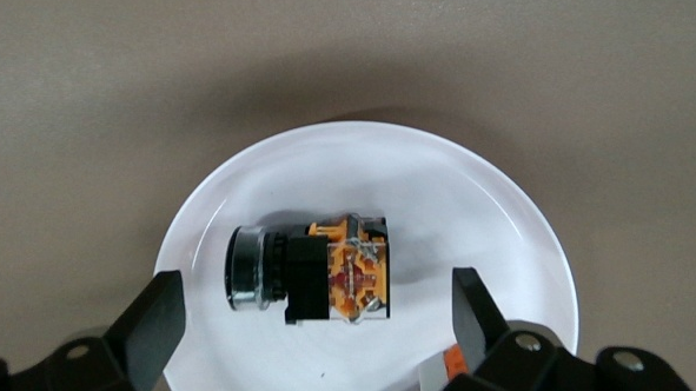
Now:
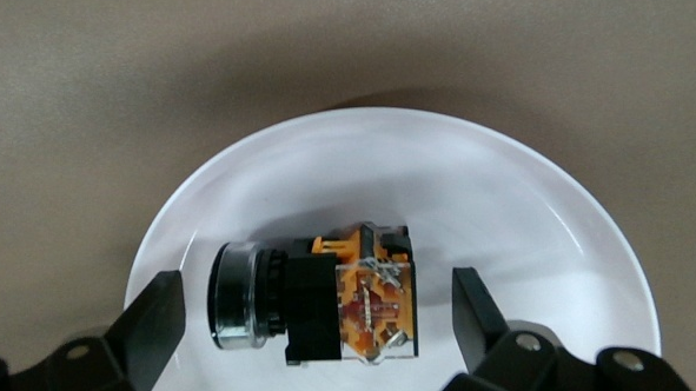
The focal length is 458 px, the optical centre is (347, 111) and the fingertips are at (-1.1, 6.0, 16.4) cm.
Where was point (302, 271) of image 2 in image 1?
[301, 248]
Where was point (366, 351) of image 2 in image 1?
[349, 313]
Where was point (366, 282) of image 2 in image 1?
[351, 257]
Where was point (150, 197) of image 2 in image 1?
[175, 188]
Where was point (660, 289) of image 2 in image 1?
[579, 274]
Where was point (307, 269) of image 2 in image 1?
[305, 247]
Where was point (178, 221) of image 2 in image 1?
[199, 210]
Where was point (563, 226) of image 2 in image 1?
[508, 220]
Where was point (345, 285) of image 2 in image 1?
[334, 259]
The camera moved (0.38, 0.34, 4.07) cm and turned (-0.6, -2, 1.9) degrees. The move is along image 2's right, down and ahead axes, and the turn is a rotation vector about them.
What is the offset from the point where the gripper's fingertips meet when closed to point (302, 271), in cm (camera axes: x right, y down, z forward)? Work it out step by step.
Same point in image 1: (301, 248)
Lens distortion: small
Corrected for the turn = (301, 248) rotated by (0.6, 2, -1.9) degrees = (322, 244)
Shift in y = 244 - 271 = -27 px
Pixels from centre = 244 - 111 = 133 px
Depth = (focal length * move down - pixels from centre * move ahead) / shift = (458 * 0.34 - 133 * 4.07) / (-27) = (155.72 - 541.31) / (-27) = -385.59 / (-27) = 14.3 cm
Right of the camera = (x - centre x) * depth / focal length = (302 - 347) * 14.3 / 458 = -1.4 cm
Down from the camera = (y - centre y) * depth / focal length = (271 - 111) * 14.3 / 458 = 5.0 cm
From the fingertips = (right, down, depth) - fingertips = (-1.4, 5.0, 14.3) - (-1.1, 6.0, 16.4) = (-0.3, -1.0, -2.1) cm
Between the fingers? maybe
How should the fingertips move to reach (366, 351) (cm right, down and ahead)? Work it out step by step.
Same point in image 1: (349, 313)
Lens distortion: small
Corrected for the turn = (349, 313) rotated by (0.6, 2, -1.9) degrees = (372, 307)
Shift in y = 307 - 351 = -44 px
Pixels from centre = 307 - 111 = 196 px
Depth = (focal length * move down - pixels from centre * move ahead) / shift = (458 * 0.34 - 196 * 4.07) / (-44) = (155.72 - 797.72) / (-44) = -642 / (-44) = 14.6 cm
Right of the camera = (x - centre x) * depth / focal length = (366 - 347) * 14.6 / 458 = 0.6 cm
Down from the camera = (y - centre y) * depth / focal length = (351 - 111) * 14.6 / 458 = 7.7 cm
From the fingertips = (right, down, depth) - fingertips = (0.6, 7.7, 14.6) - (-1.1, 6.0, 16.4) = (1.7, 1.7, -1.8) cm
Between the fingers? maybe
